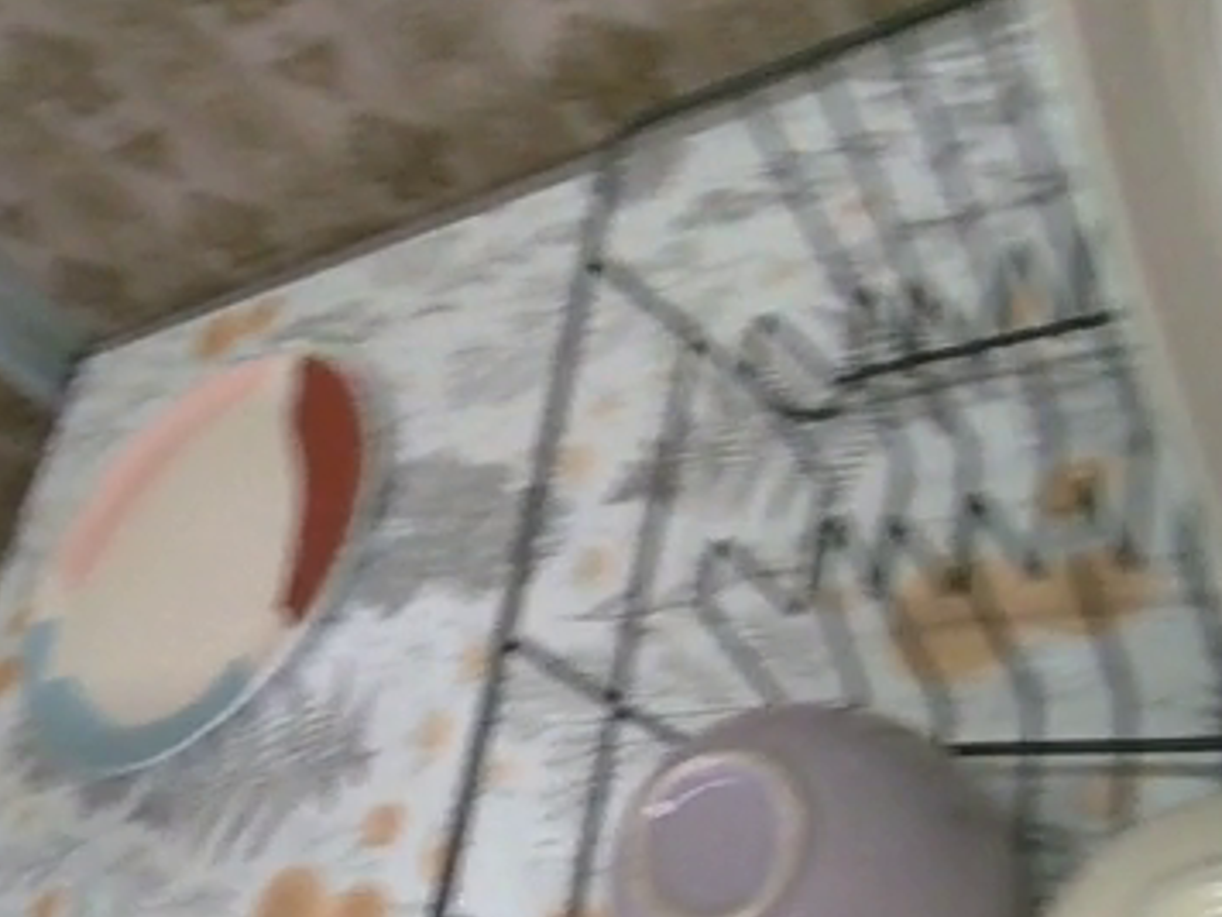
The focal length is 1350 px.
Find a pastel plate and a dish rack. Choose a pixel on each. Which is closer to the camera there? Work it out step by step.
Pastel plate: at (187, 578), depth ≈ 71.8 cm
Dish rack: at (897, 496), depth ≈ 46.7 cm
Compare the depths: 46.7 < 71.8
Closer: dish rack
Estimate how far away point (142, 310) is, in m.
0.94
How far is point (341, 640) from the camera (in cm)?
62.3
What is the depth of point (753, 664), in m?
0.47
